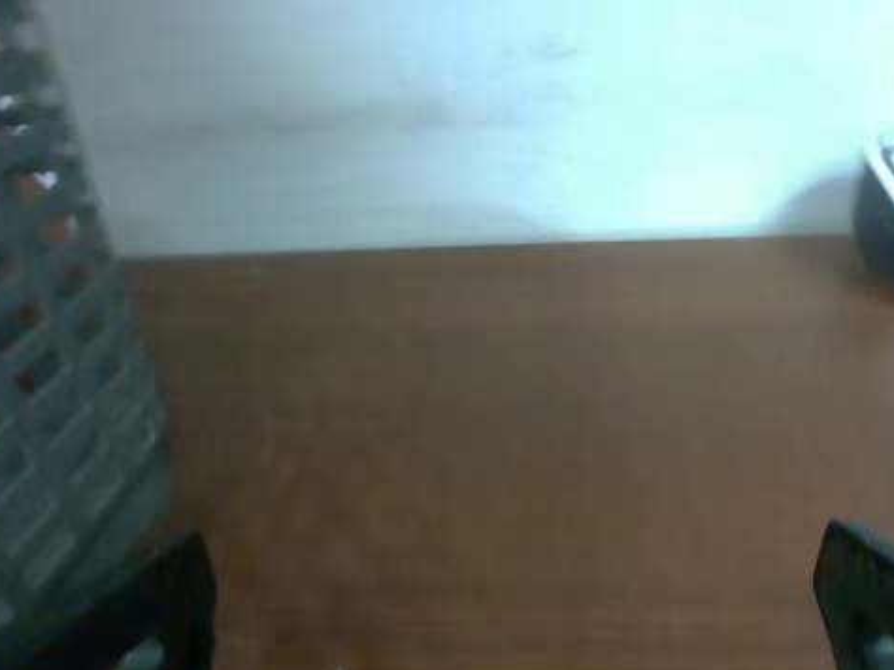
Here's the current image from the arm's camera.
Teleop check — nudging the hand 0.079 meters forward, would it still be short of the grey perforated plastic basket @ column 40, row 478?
Yes
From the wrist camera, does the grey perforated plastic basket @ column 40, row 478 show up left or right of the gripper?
left
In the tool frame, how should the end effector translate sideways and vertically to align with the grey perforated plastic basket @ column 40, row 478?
0.195 meters to the left; 0.087 meters down
